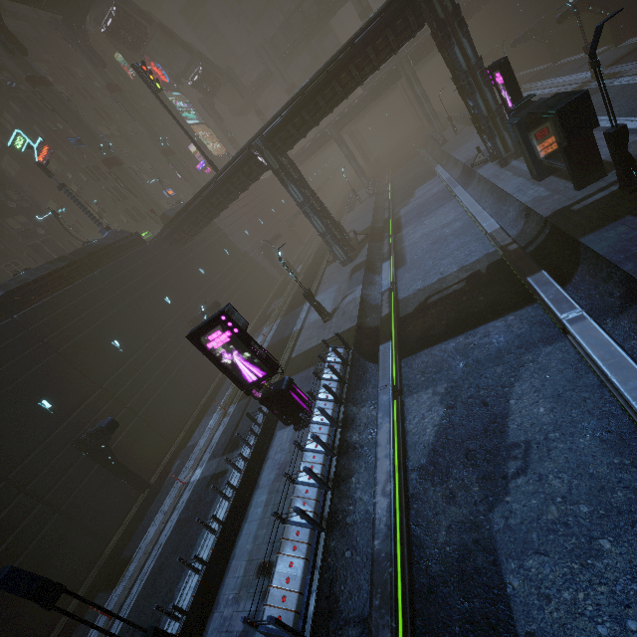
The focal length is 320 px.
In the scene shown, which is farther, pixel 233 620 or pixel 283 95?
pixel 283 95

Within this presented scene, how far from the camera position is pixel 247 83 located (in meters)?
75.4

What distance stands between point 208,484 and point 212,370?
13378 millimetres

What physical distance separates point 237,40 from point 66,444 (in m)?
87.6

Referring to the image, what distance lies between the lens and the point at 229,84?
57156 mm

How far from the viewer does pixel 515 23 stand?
1674 inches

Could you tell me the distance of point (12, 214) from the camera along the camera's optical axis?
29406 mm

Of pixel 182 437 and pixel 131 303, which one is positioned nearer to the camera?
pixel 182 437

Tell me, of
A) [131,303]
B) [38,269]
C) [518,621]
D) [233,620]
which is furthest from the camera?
[131,303]

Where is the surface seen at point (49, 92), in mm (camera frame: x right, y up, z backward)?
(-27024, 22728, -31969)

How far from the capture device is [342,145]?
54031 millimetres

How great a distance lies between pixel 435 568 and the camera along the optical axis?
7711 mm

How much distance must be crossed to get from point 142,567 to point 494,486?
46.9 ft

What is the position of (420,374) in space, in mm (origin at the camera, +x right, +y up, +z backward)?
(4232, -2333, -13211)

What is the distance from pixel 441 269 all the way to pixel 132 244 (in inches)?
972

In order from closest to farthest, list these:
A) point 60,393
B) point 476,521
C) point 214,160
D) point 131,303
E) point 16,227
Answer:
point 476,521, point 60,393, point 131,303, point 16,227, point 214,160

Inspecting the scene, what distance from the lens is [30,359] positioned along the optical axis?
17.5 meters

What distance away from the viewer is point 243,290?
35719 mm

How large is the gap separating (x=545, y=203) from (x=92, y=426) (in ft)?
87.6

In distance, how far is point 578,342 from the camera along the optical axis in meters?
9.05

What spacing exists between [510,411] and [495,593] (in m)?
4.60

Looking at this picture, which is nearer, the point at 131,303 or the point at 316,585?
the point at 316,585

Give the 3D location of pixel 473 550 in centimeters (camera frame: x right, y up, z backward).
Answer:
(365, -548, -751)
